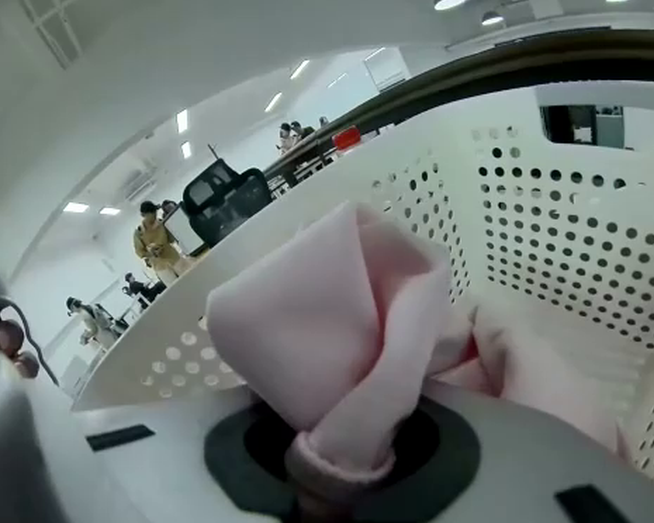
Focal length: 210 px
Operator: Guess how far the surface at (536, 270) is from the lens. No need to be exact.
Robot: 14cm.
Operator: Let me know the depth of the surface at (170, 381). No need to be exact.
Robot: 11cm.
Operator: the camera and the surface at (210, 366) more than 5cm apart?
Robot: Yes.
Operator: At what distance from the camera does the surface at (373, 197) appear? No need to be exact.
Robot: 14cm.
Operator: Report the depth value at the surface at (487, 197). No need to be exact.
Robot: 15cm.
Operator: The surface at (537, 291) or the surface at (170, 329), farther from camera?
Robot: The surface at (537, 291).
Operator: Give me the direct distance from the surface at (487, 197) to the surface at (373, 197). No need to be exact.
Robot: 11cm.
